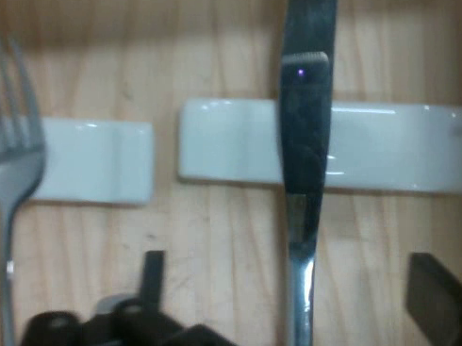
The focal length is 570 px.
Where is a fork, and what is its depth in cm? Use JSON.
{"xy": [10, 139], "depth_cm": 25.2}
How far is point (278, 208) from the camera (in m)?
0.25
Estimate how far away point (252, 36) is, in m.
0.24
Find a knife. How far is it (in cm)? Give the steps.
Position in the image: (307, 51)
Opposite edges: (281, 151), (326, 154)
Apparent size = sqrt((326 - 281)^2 + (154 - 151)^2) = 45 px
Physical size ≈ 1.9 cm
Depth = focal length * physical size / apparent size = 570 * 1.9 / 45 = 24.1 cm
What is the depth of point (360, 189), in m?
0.24
